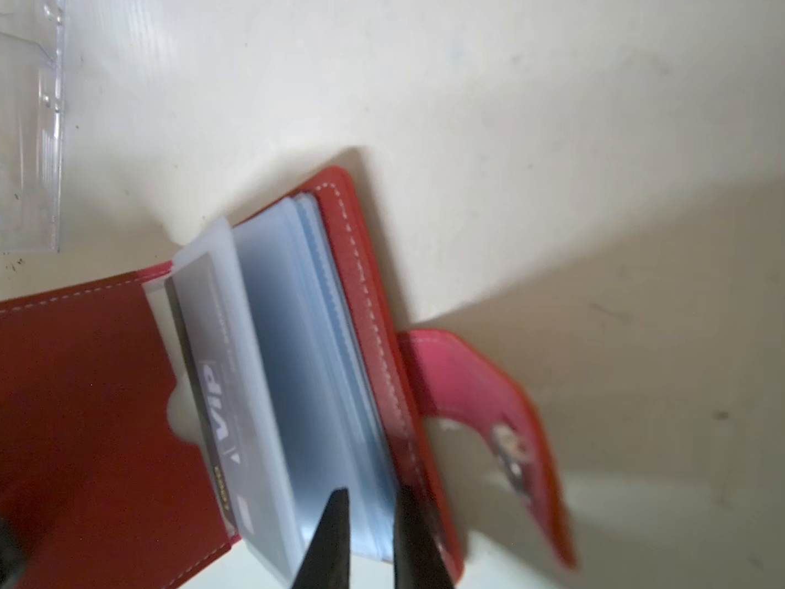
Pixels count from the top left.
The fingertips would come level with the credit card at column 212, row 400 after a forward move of 3.9 centimeters.
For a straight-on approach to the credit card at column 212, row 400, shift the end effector 5.5 centimeters left and 0.1 centimeters up.
